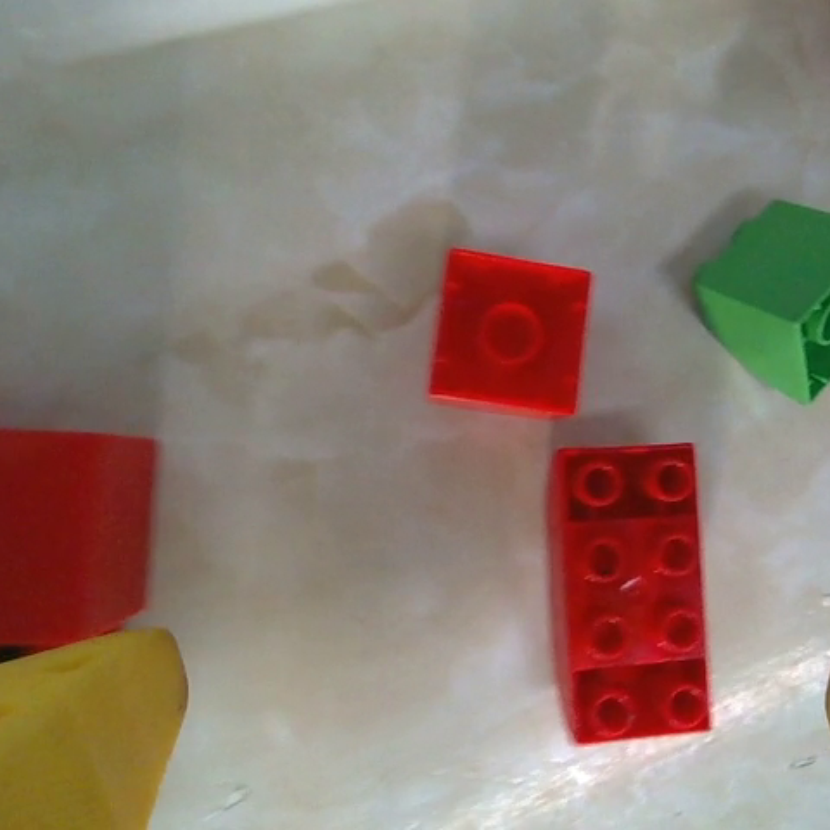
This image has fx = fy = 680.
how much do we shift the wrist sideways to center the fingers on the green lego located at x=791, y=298 That's 2.4 inches right.
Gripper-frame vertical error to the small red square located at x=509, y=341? Shift 0.9 inches up.
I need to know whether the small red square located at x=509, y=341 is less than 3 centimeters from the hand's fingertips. nope
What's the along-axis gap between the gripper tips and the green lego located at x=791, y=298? The green lego located at x=791, y=298: 3.0 inches.
